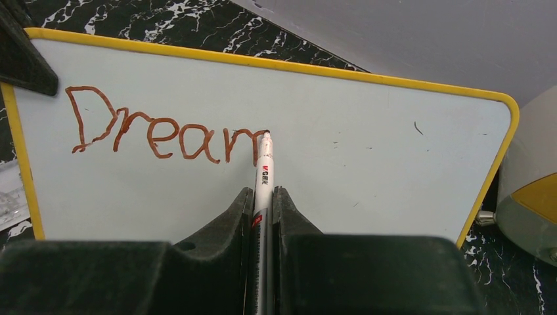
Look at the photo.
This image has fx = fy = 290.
Query: What's the straight distance from the point at (341,144) over to the point at (314,39)?
[1] 30 centimetres [2] 44 centimetres
Result: 2
Query: How far off is the point at (194,199) from the point at (34,132)?
[1] 19 centimetres [2] 11 centimetres
Result: 2
Query: Can you tell how far the point at (324,32) is from the camera?
[1] 57 centimetres [2] 108 centimetres
Result: 1
Query: In terms of depth, which comes first from the camera: the point at (119,88) or the point at (341,144)?
[1] the point at (341,144) [2] the point at (119,88)
Result: 2
